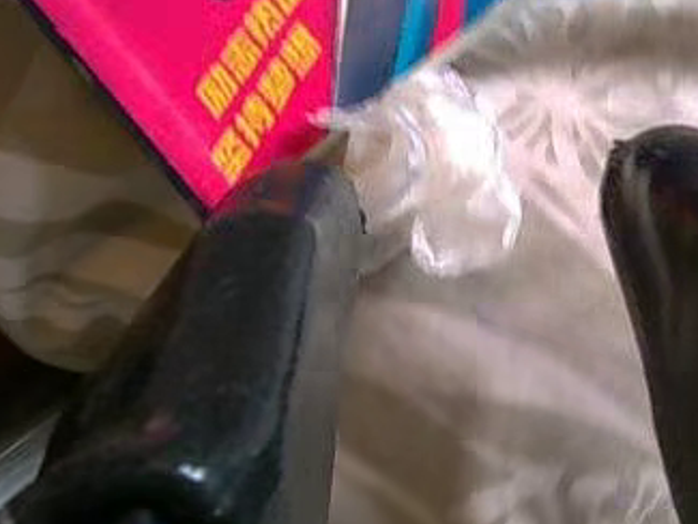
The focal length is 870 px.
| 3D distance between point (604, 50) and point (540, 434) | 69 mm |
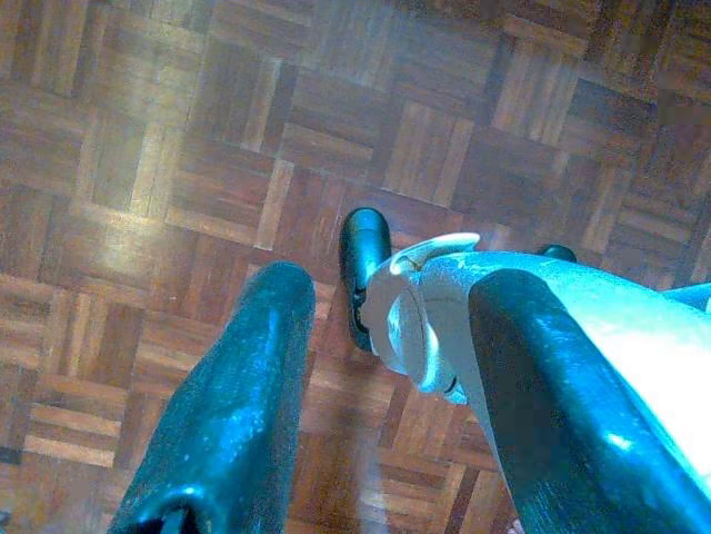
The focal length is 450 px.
| 3D distance between point (172, 104) and point (458, 152) | 397 mm |
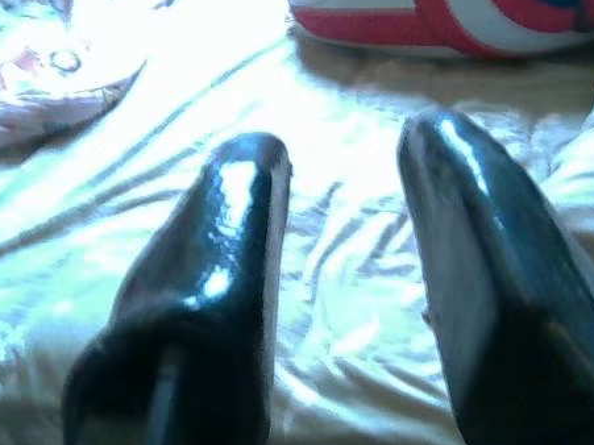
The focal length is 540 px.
| 3D distance between point (570, 88) and point (397, 374) | 610 mm |
